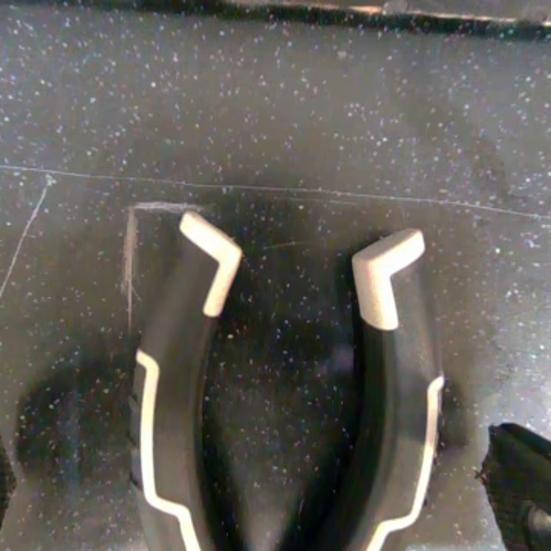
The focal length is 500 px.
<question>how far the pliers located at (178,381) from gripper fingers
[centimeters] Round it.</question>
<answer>roughly 2 centimeters</answer>
